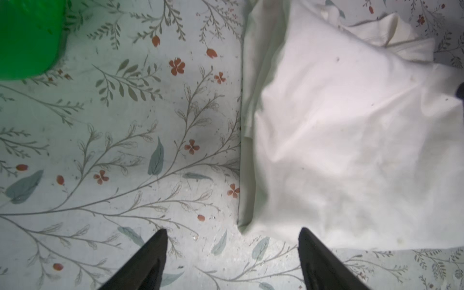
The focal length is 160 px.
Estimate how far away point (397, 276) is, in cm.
20.7
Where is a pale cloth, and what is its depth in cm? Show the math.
Location: (351, 167)
Endpoints: (350, 247), (357, 25)
Size in the image = sqrt((357 - 350)^2 + (247 - 25)^2) = 222 px
Actual size: about 24.5 cm
Depth = focal length * actual size / size in the image = 160 * 24.5 / 222 = 17.7 cm
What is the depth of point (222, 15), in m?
0.179
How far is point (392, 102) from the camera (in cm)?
16.4
